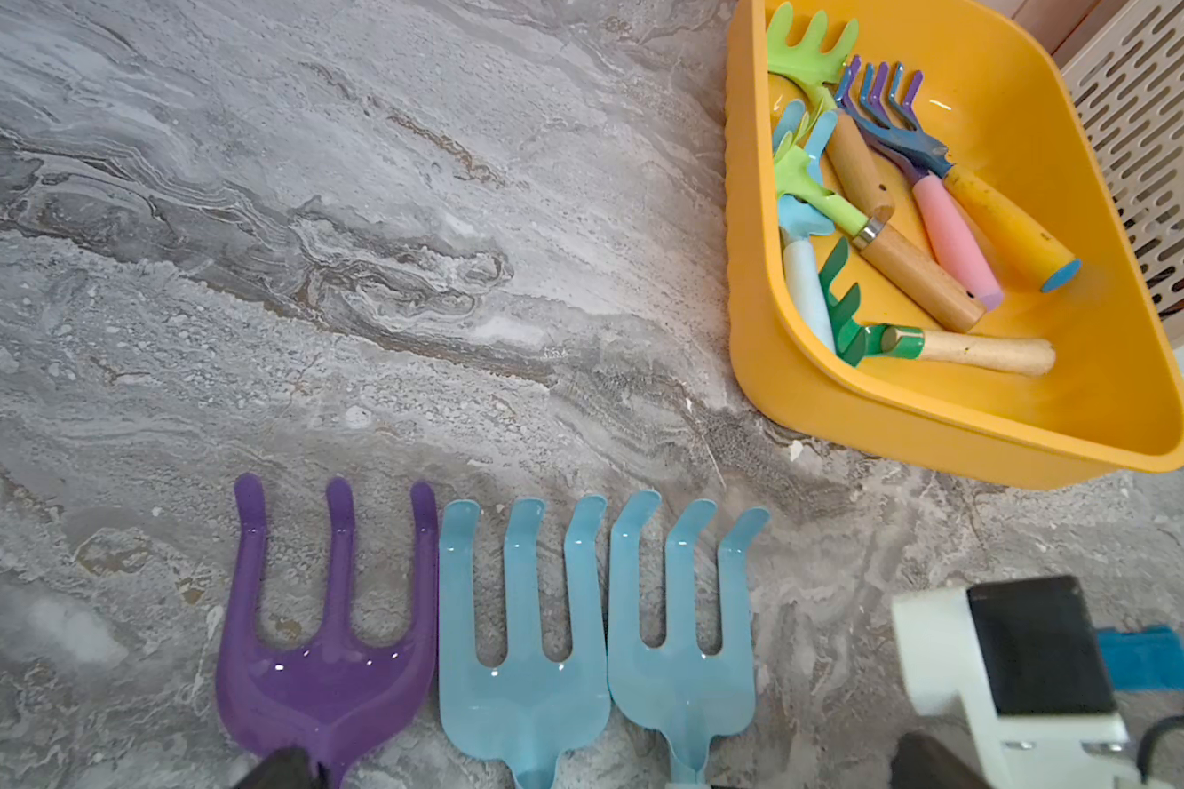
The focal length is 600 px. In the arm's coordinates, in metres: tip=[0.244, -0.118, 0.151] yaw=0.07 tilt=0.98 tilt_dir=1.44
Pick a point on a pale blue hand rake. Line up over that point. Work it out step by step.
Pale blue hand rake: at (525, 708)
Where the gripper would land: (494, 763)
Offset right in the picture ≈ 0.010 m
Offset up in the picture ≈ 0.016 m
Picture right, in the arm's axes = (cos(yaw), sin(yaw)) = (cos(0.07), sin(0.07)) = (0.998, 0.070)
Picture up, in the arm's axes = (-sin(yaw), cos(yaw)) = (-0.070, 0.998)
Move = offset right × picture right + offset up × picture up = 0.010 × (0.998, 0.070) + 0.016 × (-0.070, 0.998) = (0.009, 0.017) m
Goal = tip + move = (0.244, -0.118) + (0.009, 0.017) = (0.253, -0.101) m
Distance to move = √(0.009² + 0.017²) = 0.019 m
Lined up to begin with (within 0.02 m)? 0.019 < 0.02, so yes
